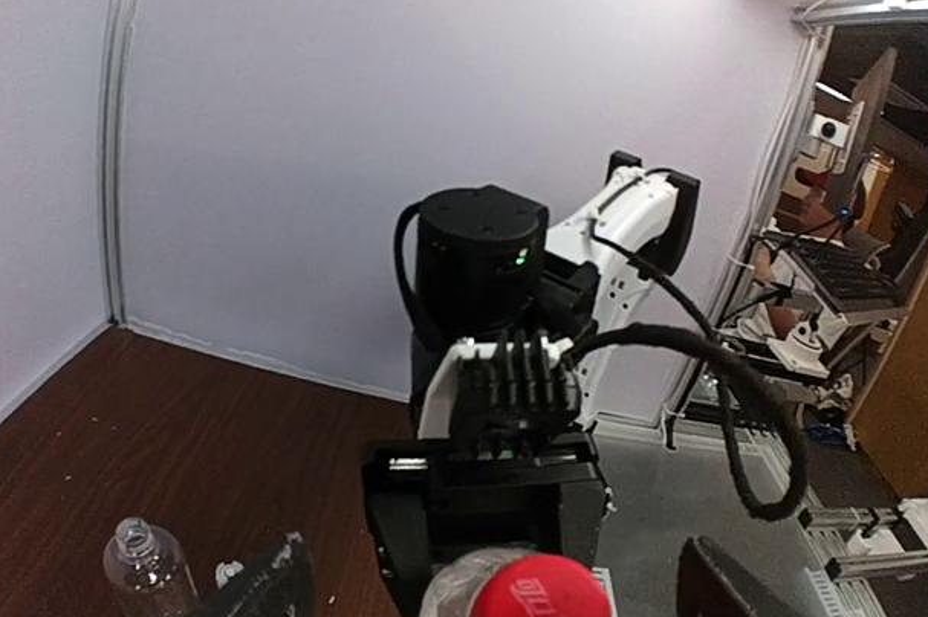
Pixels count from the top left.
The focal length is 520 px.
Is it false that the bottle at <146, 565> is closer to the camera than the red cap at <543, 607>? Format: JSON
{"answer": "yes"}
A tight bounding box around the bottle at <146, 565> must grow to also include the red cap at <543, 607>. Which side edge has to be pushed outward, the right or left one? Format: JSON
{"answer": "right"}
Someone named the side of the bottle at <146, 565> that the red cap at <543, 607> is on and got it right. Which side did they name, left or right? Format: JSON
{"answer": "right"}
